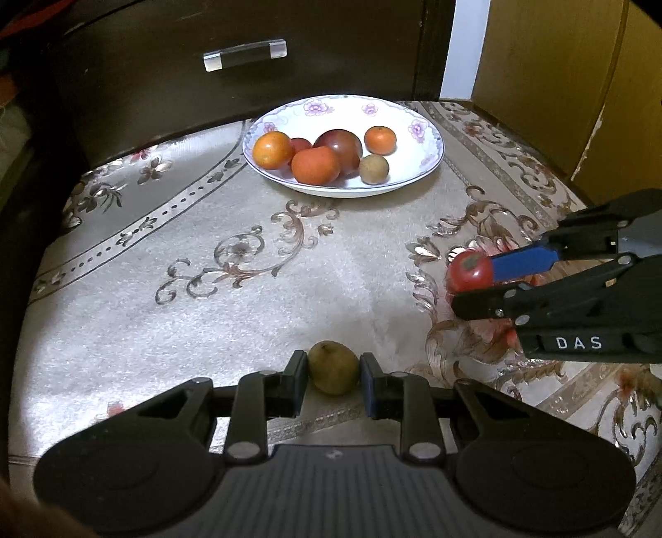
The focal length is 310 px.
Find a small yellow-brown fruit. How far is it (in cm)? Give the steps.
Pixel: (333, 368)
Edges: (331, 340), (336, 396)
Span in pixels = sqrt((336 - 331)**2 + (396 - 340)**2) = 56 px
Real span ~ 2.7 cm
Depth = focal length * real span / span in pixels = 310 * 2.7 / 56 = 14.9 cm
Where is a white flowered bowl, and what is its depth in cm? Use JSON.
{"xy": [418, 123], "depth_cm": 26.7}
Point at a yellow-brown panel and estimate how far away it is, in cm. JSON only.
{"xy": [545, 74], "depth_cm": 48.7}
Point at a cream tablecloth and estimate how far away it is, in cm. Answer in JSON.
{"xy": [206, 289], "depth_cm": 19.2}
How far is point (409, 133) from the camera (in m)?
0.274
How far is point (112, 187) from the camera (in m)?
0.262
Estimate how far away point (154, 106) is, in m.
0.261
